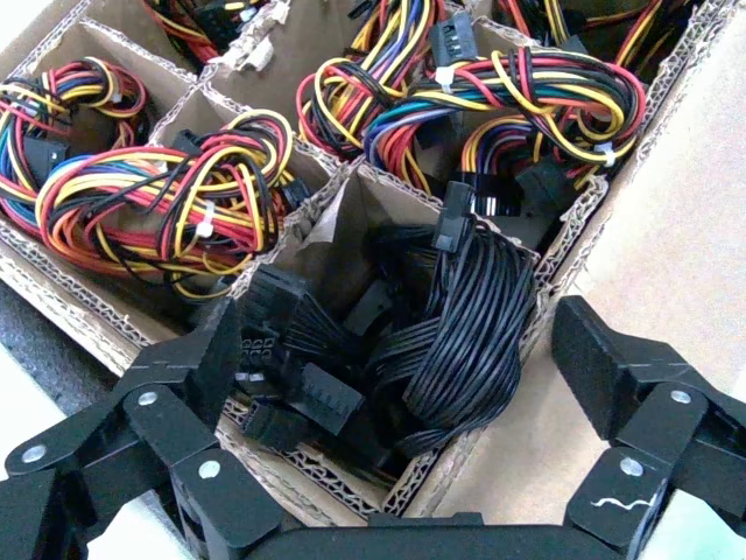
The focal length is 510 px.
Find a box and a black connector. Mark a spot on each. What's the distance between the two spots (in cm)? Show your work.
Box: pixel (325, 496), depth ≈ 15.8 cm
Black connector: pixel (451, 34), depth ≈ 19.2 cm
Gap across the image ≈ 16.8 cm
Depth gap = 19.2 - 15.8 = 3.4 cm
Straight-line distance = sqrt(gap across the image^2 + depth gap^2) = sqrt(16.8^2 + 3.4^2) = 17.1 cm
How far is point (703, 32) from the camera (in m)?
0.186
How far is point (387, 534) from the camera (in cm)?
7.2
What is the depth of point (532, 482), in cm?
15.7
